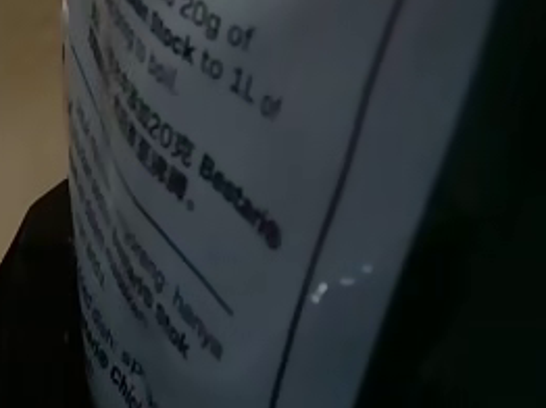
Estimate the distance from the camera to the surface at (13, 311). Answer: 7.0 centimeters
Where along the depth axis is the surface at (21, 363), counting from the camera? Answer: 6.6 centimeters
how far apart the surface at (30, 232) and the packet at (271, 57) Answer: 3.5 centimeters
Report the point-to-point distance between the surface at (65, 288) and the surface at (13, 311). Answer: 0.5 centimeters
